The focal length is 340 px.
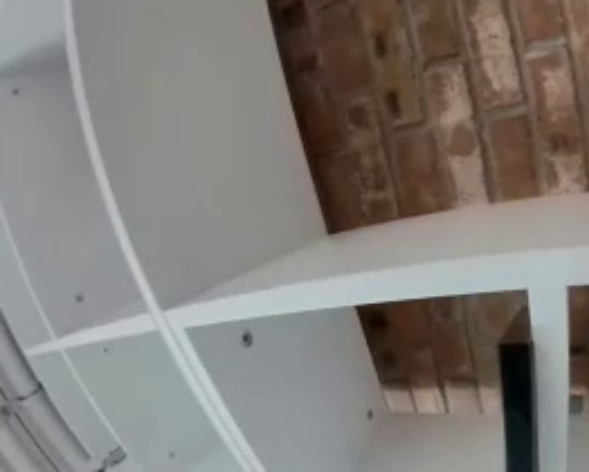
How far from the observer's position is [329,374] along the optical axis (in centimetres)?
37.7

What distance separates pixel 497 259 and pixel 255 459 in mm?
273

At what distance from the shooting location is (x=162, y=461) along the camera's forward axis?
52.6cm

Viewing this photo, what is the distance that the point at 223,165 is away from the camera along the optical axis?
14.07 inches

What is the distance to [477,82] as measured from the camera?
0.382 metres

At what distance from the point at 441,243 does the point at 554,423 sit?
112mm

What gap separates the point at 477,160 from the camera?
0.397m

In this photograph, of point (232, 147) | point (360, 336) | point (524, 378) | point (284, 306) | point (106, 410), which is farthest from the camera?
point (106, 410)

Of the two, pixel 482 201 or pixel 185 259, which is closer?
pixel 185 259

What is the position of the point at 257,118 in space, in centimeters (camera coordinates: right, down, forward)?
(-4.4, -13.1, 41.0)

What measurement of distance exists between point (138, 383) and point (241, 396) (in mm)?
359

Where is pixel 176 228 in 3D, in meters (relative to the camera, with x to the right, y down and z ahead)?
(-0.097, -0.009, 0.301)

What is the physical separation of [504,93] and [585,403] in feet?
1.519

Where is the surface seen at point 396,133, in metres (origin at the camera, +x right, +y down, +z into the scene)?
(0.126, -0.140, 0.455)

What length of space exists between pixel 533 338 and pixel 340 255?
0.475 ft

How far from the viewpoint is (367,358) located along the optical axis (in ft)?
1.470

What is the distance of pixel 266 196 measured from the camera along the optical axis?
39.6 cm

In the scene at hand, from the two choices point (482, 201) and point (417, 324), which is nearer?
point (482, 201)

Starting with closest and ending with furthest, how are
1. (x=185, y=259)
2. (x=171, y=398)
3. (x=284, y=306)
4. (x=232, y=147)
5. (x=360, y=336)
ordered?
(x=284, y=306) → (x=185, y=259) → (x=232, y=147) → (x=360, y=336) → (x=171, y=398)

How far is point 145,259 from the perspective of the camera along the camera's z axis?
0.273 metres

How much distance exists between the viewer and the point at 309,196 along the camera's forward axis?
0.458 m

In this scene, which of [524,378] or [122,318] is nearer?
[524,378]

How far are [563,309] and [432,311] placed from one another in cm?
38.7
